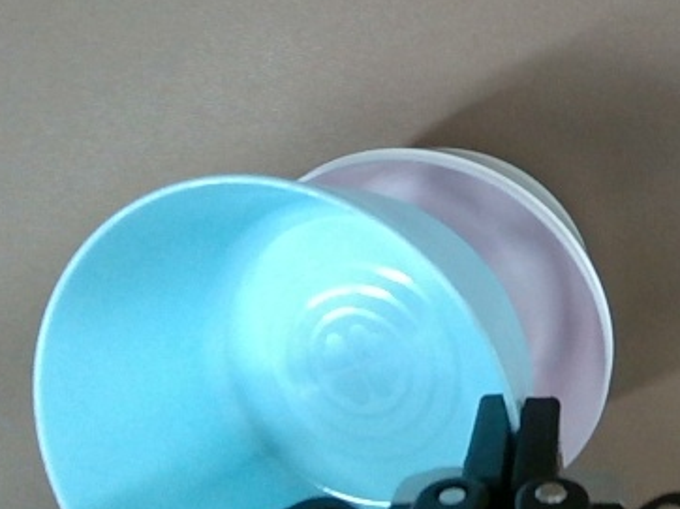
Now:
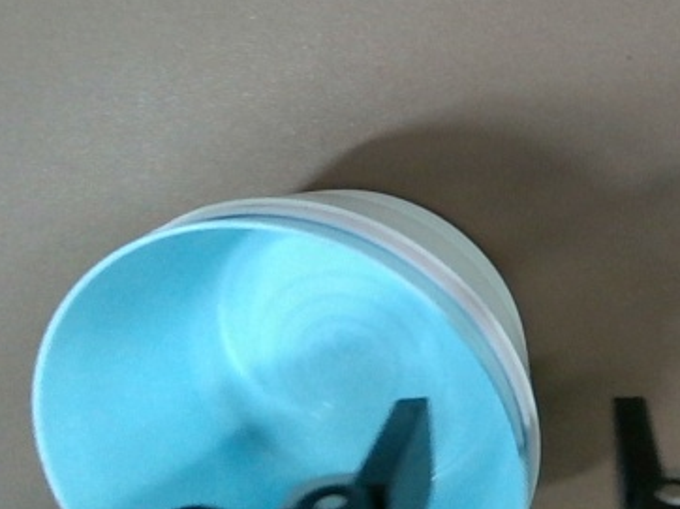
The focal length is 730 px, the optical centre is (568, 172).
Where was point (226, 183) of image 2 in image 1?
[337, 131]
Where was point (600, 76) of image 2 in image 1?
[659, 45]
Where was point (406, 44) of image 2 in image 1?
[497, 15]
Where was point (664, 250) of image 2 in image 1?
out of view
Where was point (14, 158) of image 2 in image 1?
[157, 108]
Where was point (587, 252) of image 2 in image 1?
[643, 194]
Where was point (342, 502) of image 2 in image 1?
on the gripper
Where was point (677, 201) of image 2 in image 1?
out of view
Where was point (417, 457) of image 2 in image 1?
on the gripper
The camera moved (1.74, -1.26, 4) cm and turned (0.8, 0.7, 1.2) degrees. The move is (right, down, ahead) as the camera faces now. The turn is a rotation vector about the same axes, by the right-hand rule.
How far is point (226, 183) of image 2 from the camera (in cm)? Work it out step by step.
Match in image 1: (337, 131)
Lens distortion: small
With the camera's turn undone = (337, 131) rotated by (-0.8, -0.7, -1.2) degrees = (327, 146)
Shift in x = 327 - 226 = 101 px
Pixels from centre = 327 - 568 = -241 px
Depth = (focal length * move right - pixels from centre * move ahead) / shift = (730 * 1.74 - (-241) * 4) / 101 = (1270.2 - (-964)) / 101 = 2234.2 / 101 = 22.1 cm
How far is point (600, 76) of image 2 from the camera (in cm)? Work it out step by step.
Match in image 1: (659, 45)
Lens distortion: small
With the camera's turn undone = (659, 45) rotated by (-0.8, -0.7, -1.2) degrees = (647, 54)
Shift in x = 647 - 600 = 47 px
Pixels from centre = 647 - 568 = 79 px
Depth = (focal length * move right - pixels from centre * move ahead) / shift = (730 * 1.74 - 79 * 4) / 47 = (1270.2 - 316) / 47 = 954.2 / 47 = 20.3 cm
